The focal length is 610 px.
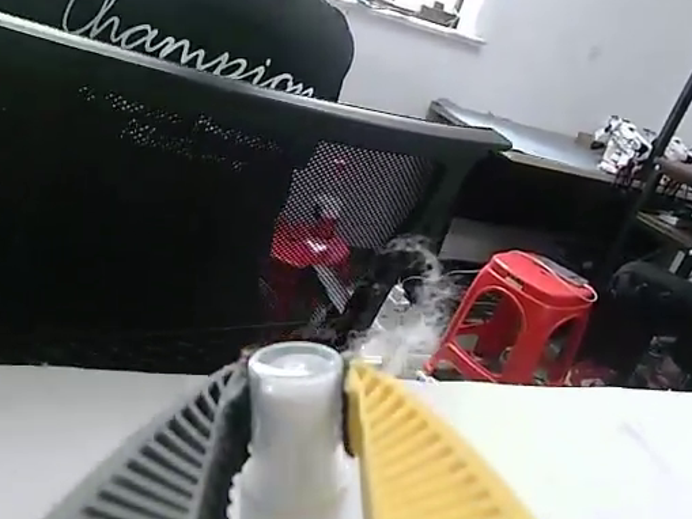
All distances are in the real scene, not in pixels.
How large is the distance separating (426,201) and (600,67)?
1.850 metres

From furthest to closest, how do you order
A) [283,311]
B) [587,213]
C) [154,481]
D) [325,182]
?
[587,213]
[283,311]
[325,182]
[154,481]

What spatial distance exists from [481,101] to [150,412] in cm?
184.9

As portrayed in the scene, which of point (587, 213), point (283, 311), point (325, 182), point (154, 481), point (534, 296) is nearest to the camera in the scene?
point (154, 481)

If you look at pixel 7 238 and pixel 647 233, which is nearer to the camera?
pixel 7 238

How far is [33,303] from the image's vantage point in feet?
1.839

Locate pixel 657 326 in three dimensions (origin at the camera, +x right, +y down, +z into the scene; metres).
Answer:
(0.716, 0.154, 1.459)

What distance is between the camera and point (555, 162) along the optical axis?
5.576 ft

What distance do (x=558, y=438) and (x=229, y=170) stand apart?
0.360m

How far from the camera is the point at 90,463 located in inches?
14.78

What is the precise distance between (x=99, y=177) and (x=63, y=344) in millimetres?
178

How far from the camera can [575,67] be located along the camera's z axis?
207.7 cm

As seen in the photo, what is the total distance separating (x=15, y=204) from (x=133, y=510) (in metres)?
0.484

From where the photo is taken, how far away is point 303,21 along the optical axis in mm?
679

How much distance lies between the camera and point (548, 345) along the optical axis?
1.538m

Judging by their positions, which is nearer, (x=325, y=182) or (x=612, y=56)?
(x=325, y=182)

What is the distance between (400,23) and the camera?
6.255ft

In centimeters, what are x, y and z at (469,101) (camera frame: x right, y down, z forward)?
(41.0, -52.7, 205.3)

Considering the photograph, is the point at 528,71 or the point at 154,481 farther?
the point at 528,71

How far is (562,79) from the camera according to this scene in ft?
6.846

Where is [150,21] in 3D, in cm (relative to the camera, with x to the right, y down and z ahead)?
(-19.7, -24.0, 60.6)

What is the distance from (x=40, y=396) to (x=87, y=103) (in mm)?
209

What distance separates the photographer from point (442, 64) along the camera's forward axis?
1984 mm
